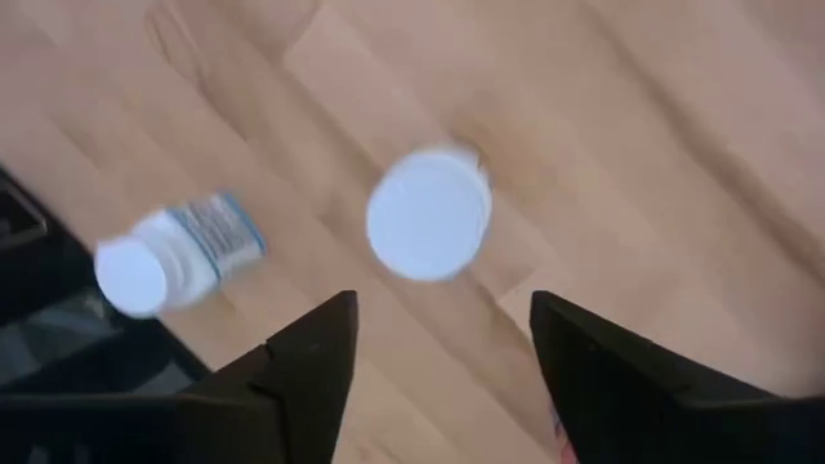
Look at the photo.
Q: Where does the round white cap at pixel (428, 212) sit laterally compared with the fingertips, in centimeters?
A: 0.4 cm left
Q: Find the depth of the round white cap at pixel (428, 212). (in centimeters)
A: 14.5 cm
